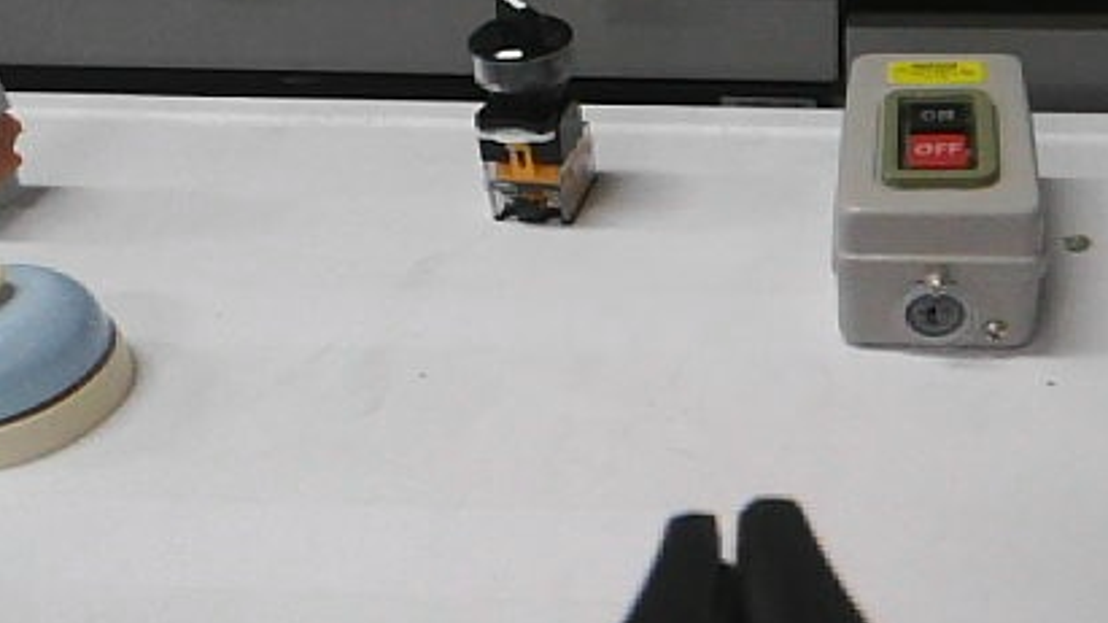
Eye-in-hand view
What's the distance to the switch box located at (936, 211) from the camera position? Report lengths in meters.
0.362 meters
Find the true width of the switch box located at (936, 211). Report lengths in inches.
2.2 inches
